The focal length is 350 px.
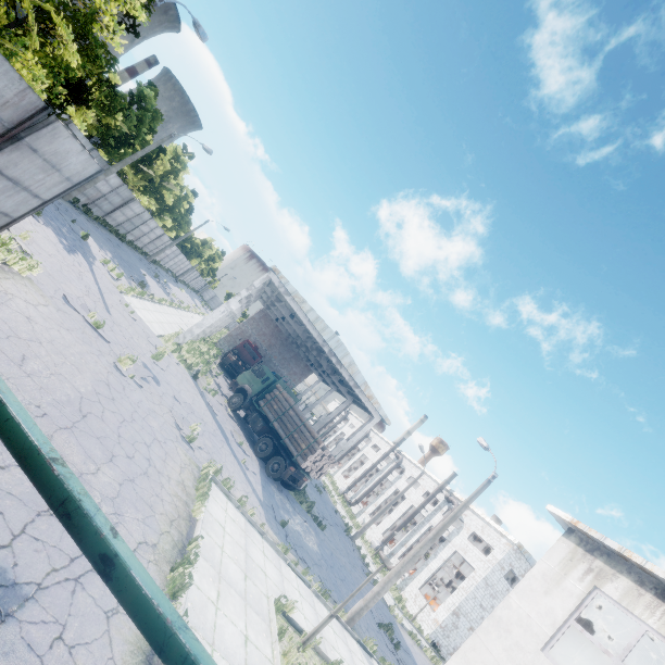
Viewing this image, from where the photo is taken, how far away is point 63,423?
7.34 metres

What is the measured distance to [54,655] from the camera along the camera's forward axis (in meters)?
4.16

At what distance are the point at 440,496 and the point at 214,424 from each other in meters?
33.0

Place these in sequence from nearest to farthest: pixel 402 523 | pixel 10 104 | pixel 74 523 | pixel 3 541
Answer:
pixel 74 523 → pixel 3 541 → pixel 10 104 → pixel 402 523

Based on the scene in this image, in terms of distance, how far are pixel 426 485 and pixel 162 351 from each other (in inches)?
1484

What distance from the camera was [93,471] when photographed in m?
7.12

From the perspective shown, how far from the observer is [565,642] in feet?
32.5

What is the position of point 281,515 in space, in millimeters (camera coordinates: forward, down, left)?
(16846, 8942, 2465)

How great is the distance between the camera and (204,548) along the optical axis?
8.72 meters

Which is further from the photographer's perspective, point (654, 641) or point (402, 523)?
point (402, 523)

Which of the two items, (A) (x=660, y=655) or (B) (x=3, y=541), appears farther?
(A) (x=660, y=655)

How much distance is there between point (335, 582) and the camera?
16.8m

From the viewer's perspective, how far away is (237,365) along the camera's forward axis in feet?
112

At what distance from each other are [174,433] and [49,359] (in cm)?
486

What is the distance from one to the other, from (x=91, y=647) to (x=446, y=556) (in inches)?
1452

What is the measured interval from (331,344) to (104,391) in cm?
1607

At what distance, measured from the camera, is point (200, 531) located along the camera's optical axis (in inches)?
346

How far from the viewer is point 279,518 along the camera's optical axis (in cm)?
1601

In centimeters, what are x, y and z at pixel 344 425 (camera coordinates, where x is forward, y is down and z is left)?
(7433, 2004, -267)

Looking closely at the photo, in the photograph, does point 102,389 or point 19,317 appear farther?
point 102,389

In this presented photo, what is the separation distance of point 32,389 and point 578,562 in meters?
13.9

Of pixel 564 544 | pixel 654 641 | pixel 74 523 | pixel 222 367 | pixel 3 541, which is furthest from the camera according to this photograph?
pixel 222 367

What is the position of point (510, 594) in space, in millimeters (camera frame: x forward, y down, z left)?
(9573, 7359, -4971)
